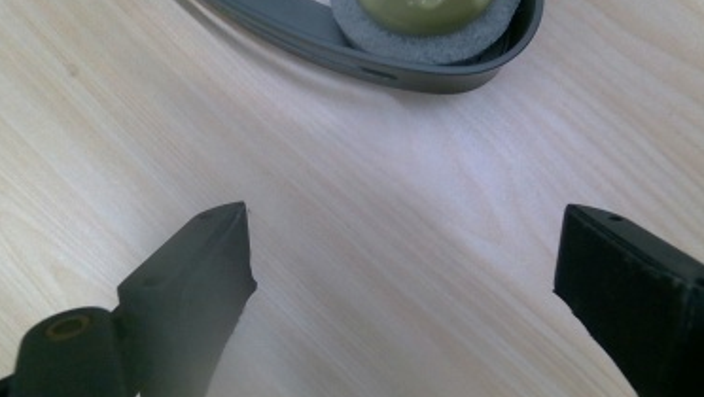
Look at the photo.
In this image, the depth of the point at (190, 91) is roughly eight inches.
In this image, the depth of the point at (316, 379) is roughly eight inches.
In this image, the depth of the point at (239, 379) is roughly eight inches.
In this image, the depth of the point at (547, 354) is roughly eight inches.
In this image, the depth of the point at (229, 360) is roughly eight inches.
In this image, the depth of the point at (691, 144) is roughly seven inches.
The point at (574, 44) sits seven inches from the camera.
